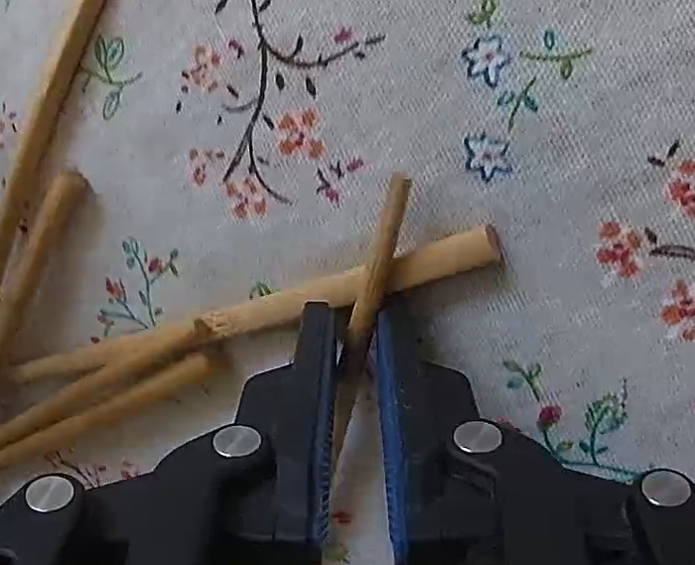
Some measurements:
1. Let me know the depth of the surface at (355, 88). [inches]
4.7 in
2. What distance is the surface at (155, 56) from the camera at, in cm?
13.9 cm
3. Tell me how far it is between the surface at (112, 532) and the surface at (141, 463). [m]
0.118 m
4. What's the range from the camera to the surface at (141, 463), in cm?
18.1 cm
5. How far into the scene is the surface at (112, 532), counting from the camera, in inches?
2.8 in
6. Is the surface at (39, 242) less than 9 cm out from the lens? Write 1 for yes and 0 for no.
0
